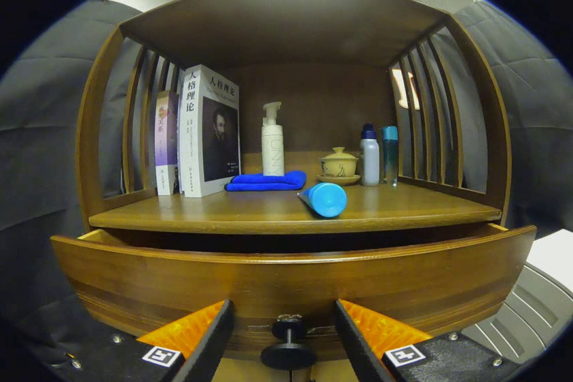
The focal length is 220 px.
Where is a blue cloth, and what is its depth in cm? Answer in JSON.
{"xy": [248, 181], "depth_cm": 39.1}
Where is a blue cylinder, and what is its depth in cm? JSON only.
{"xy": [324, 196], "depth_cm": 19.5}
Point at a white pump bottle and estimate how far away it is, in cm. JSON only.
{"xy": [273, 131], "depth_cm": 41.2}
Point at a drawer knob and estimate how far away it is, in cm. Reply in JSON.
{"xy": [288, 355], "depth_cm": 10.5}
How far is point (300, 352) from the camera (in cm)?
10.5
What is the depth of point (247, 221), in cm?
19.8
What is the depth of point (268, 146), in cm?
42.0
